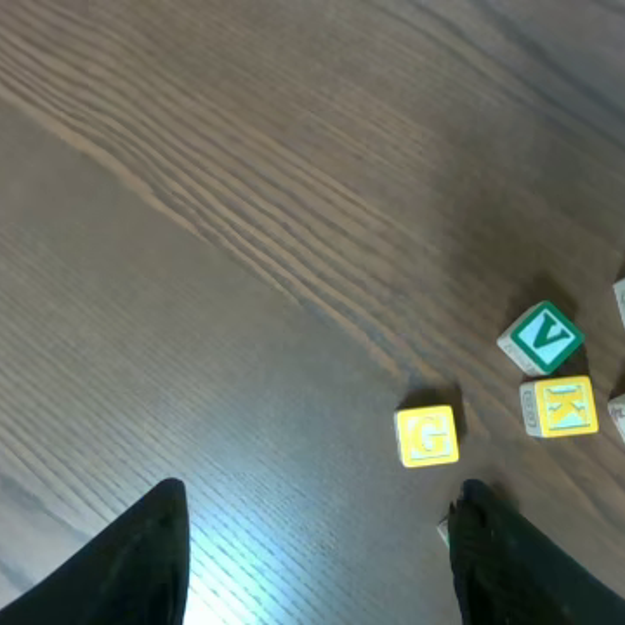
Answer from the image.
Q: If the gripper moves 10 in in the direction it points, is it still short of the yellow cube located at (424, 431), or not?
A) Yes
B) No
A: B)
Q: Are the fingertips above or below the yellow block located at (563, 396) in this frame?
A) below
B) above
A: A)
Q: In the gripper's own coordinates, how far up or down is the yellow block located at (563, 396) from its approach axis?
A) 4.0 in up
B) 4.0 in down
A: B)
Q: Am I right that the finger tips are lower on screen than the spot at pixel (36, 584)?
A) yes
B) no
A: B)
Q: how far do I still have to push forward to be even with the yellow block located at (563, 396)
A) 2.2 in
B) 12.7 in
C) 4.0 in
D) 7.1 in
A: D)
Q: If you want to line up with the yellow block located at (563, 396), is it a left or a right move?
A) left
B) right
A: B)
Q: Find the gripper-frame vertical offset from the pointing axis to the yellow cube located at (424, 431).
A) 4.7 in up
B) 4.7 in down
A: B)
